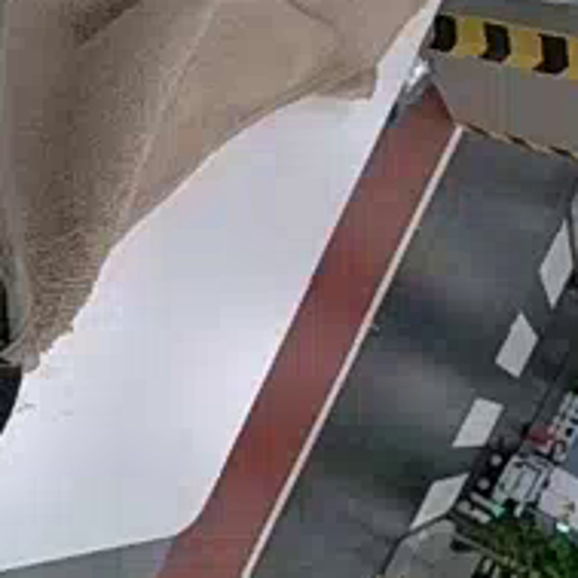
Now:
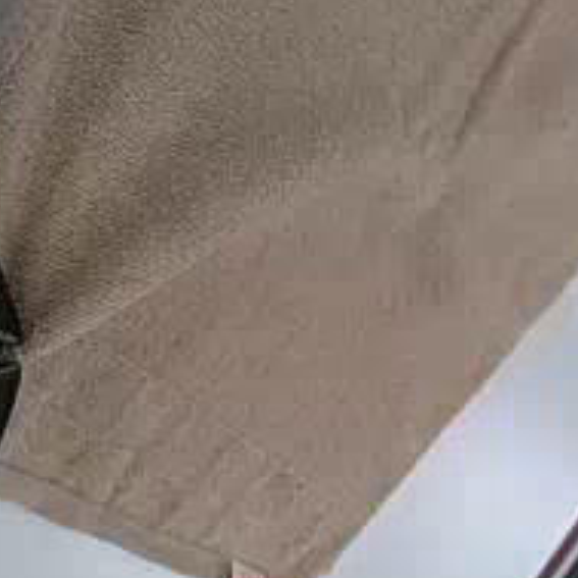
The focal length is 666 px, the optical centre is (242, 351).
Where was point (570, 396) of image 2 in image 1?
[263, 227]
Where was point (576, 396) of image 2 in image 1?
[267, 227]
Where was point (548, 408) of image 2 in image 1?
[248, 237]
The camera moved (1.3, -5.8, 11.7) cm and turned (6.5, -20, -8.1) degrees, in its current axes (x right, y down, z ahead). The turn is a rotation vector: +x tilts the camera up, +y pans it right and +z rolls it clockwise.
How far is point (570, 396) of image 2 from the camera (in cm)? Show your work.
In image 1: (263, 227)
Lens distortion: small
With the camera's turn undone = (263, 227) rotated by (-6.5, 20, 8.1) degrees = (519, 319)
Disparity in y = 319 - 396 = -77 px
Pixels from centre = 319 - 351 = -32 px
Depth = (focal length * move down - pixels from centre * move ahead) / disparity = (666 * (-5.8) - (-32) * 11.7) / (-77) = (-3862.8 - (-374.4)) / (-77) = -3488.4 / (-77) = 45.3 cm
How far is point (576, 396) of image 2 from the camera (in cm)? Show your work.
In image 1: (267, 227)
Lens distortion: small
With the camera's turn undone = (267, 227) rotated by (-6.5, 20, 8.1) degrees = (524, 320)
Disparity in y = 320 - 396 = -76 px
Pixels from centre = 320 - 351 = -31 px
Depth = (focal length * move down - pixels from centre * move ahead) / disparity = (666 * (-5.8) - (-31) * 11.7) / (-76) = (-3862.8 - (-362.7)) / (-76) = -3500.1 / (-76) = 46.1 cm
